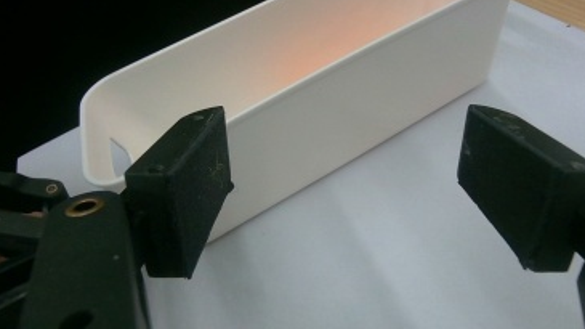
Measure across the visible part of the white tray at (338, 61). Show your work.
Real span ≈ 12.7 cm
Edge pixels: (270, 0), (346, 161)
Apparent span = sqrt((346 - 270)^2 + (161 - 0)^2) = 178 px
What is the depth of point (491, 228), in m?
0.208
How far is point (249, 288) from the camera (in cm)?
21.7
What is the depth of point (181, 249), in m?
0.074
